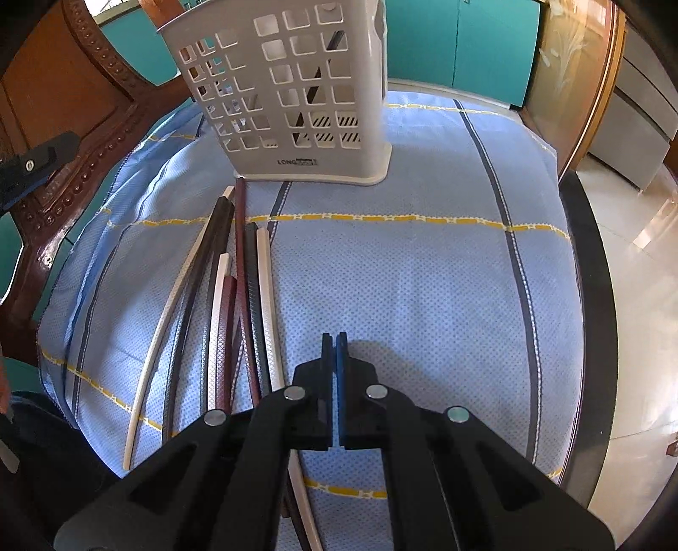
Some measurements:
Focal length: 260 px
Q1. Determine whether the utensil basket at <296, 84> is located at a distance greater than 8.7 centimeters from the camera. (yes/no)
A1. Yes

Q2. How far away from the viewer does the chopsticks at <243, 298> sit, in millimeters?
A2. 149

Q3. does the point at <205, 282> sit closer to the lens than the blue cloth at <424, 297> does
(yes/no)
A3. No

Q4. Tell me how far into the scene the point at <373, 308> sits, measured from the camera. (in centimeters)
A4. 13.8

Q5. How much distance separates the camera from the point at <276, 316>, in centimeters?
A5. 14.5

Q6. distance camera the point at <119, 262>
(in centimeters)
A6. 18.0

